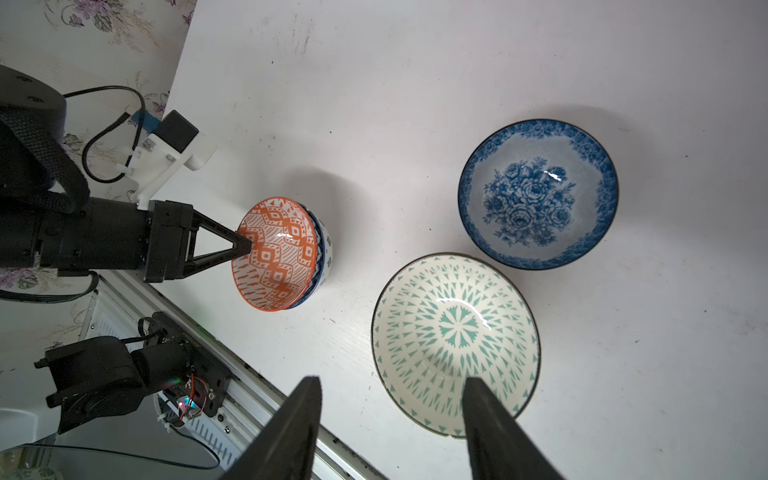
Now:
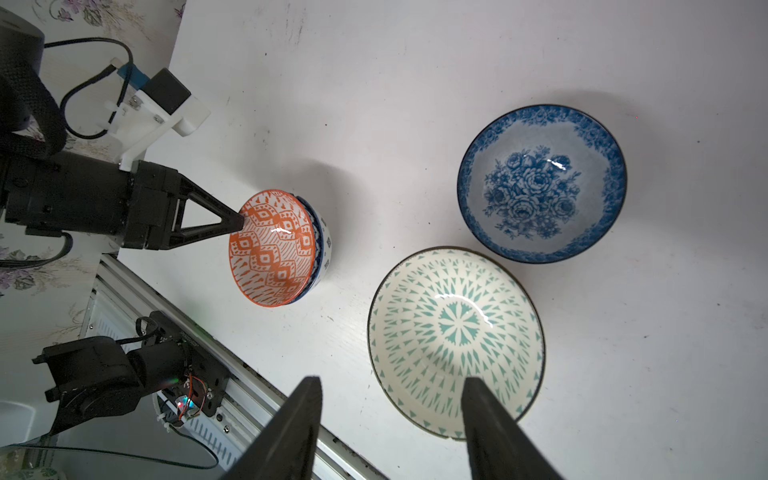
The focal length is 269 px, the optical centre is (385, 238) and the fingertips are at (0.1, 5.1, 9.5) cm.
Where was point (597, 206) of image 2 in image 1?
[591, 215]
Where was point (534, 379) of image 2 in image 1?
[530, 379]
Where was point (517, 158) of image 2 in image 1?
[515, 168]
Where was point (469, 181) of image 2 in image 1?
[470, 190]
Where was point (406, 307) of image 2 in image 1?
[408, 310]
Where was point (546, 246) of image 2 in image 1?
[542, 253]
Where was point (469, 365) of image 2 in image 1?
[468, 366]
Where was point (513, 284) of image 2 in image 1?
[510, 289]
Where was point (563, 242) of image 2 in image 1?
[559, 250]
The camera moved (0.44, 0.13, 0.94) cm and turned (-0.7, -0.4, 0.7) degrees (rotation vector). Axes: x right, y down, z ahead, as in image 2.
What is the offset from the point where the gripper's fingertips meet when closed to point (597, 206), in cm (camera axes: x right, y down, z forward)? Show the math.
Same point in image 1: (591, 215)
Lens distortion: small
Corrected for the turn = (591, 215) rotated by (0.7, 0.4, -0.7) degrees = (594, 209)
Parallax in x = 594 - 597 = -3 px, too small to triangulate
Depth by eye ≈ 20.8 cm
Right of the camera ≈ 16.4 cm
Down from the camera ≈ -2.3 cm
Offset = (right, down, depth) - fingertips = (16.4, -2.3, 20.8) - (0.1, 5.1, 9.5) = (16.3, -7.4, 11.3) cm
Would the fingertips close on that exact spot? no
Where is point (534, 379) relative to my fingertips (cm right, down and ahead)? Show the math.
Same point in image 1: (530, 379)
Lens distortion: small
Corrected for the turn = (530, 379) rotated by (0.7, 0.4, -0.7) degrees = (533, 374)
Parallax in y = 374 - 379 = -5 px, too small to triangulate
Depth by eye ≈ 15.9 cm
Right of the camera ≈ 8.8 cm
Down from the camera ≈ 7.7 cm
Offset = (right, down, depth) - fingertips = (8.8, 7.7, 15.9) - (0.1, 5.1, 9.5) = (8.7, 2.6, 6.4) cm
Would the fingertips close on that exact spot? no
